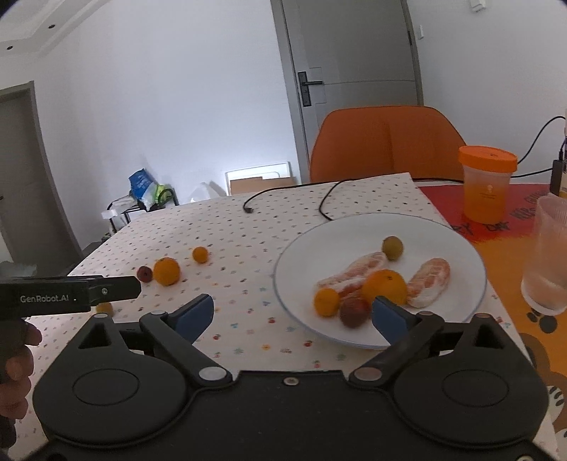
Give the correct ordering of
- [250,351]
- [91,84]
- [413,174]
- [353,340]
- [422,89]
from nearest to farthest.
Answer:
1. [353,340]
2. [250,351]
3. [413,174]
4. [422,89]
5. [91,84]

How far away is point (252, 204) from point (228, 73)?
1.43 m

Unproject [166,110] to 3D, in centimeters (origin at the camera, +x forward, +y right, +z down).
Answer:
(163.7, -91.8, -91.0)

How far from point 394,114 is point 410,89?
1.03 meters

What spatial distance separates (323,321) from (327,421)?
185 millimetres

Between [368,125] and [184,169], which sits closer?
[368,125]

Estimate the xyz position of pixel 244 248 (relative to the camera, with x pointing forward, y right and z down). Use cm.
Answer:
(38.1, -6.8, 2.0)

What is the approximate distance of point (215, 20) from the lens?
51.34 inches

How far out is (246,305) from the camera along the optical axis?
27.1cm

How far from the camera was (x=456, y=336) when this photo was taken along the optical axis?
7.2 cm

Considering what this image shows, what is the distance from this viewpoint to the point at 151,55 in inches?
56.06

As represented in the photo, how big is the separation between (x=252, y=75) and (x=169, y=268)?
5.248ft

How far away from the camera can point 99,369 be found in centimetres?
4.7

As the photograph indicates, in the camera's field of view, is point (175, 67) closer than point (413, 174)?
No

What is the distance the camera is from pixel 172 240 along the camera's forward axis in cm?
45.2

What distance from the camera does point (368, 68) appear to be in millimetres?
1387

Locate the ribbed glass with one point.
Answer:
[548,255]

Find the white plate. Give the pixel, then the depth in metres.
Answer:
(457,241), 0.248 metres

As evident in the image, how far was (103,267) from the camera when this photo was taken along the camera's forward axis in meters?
0.40
